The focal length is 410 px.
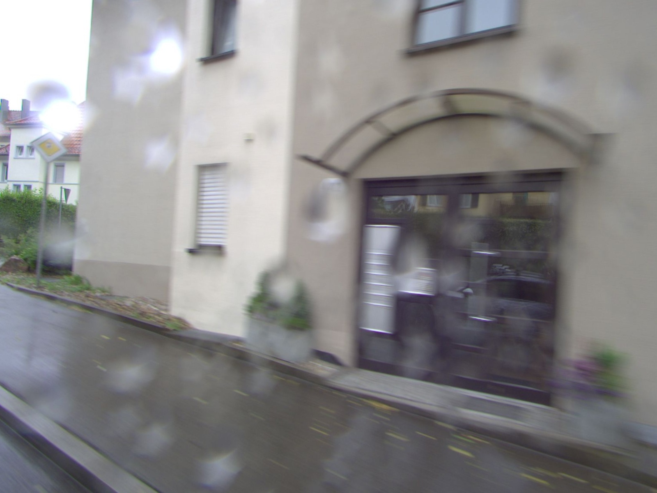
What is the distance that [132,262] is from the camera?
7.59 meters

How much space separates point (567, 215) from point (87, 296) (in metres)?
7.64

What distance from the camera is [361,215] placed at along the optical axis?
15.8 feet

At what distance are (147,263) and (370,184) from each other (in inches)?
184

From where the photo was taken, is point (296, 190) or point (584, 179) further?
point (296, 190)

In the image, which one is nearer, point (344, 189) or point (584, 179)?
point (584, 179)

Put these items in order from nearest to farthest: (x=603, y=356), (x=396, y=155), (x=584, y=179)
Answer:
(x=603, y=356) < (x=584, y=179) < (x=396, y=155)

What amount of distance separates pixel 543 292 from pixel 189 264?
7564mm

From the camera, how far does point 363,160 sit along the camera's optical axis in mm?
4653

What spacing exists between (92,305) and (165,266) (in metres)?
1.22

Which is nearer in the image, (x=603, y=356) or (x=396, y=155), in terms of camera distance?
(x=603, y=356)

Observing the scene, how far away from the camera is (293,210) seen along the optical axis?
5.21m

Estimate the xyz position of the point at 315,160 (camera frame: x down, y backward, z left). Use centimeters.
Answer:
(-102, -506, 16)

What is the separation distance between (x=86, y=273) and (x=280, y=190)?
531 centimetres

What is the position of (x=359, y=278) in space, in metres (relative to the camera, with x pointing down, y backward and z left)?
(0.36, -4.76, -0.36)

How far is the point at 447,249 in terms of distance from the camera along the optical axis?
429 cm

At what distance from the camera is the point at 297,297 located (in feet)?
15.8

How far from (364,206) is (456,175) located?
1126 millimetres

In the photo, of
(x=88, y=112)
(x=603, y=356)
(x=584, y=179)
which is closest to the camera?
(x=603, y=356)

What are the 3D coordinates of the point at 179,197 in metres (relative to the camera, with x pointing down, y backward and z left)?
(-0.71, -6.28, 2.25)

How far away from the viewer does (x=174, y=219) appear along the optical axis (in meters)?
7.08

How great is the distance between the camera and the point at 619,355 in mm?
3259

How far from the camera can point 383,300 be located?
176 inches
